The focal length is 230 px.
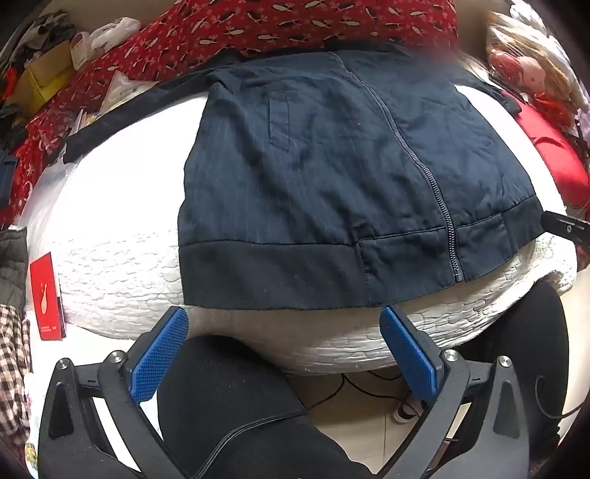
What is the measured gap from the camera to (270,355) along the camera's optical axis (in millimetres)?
199

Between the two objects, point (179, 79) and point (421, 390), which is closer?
point (421, 390)

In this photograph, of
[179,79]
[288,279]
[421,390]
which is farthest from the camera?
[179,79]

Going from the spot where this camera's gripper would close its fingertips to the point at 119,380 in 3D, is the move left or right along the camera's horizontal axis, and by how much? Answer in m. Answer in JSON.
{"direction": "left", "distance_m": 0.057}

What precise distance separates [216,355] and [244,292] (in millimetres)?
82

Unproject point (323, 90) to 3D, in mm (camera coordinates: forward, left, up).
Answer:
(238, -45, 197)

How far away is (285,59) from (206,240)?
1.092 ft

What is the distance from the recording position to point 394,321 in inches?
3.70

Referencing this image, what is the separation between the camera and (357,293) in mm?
163

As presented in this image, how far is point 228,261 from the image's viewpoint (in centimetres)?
15.9

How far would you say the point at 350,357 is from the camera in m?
0.185

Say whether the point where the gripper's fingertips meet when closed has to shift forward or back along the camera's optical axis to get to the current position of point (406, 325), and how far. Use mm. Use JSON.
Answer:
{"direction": "back", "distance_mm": 44}

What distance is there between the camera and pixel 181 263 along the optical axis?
0.534ft

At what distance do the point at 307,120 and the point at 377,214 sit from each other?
0.432ft

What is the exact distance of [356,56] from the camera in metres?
0.271

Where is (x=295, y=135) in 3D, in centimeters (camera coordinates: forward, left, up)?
(21.4, -0.7, 11.2)

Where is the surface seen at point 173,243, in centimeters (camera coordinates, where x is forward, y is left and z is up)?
(19.8, 11.1, 0.2)

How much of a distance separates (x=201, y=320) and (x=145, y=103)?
1.393 feet

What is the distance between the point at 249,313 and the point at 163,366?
0.369 feet

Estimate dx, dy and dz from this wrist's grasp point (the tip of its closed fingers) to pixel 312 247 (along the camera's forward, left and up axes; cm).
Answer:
(3.7, -1.8, 3.3)

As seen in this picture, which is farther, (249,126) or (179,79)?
(179,79)

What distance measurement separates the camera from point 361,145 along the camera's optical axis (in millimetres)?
199

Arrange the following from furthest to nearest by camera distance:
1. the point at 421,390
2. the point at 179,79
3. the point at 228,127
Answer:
the point at 179,79
the point at 228,127
the point at 421,390

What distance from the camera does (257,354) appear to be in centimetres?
20.2

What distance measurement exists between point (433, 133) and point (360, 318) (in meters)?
0.223

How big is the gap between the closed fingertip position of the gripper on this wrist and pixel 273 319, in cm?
6.5
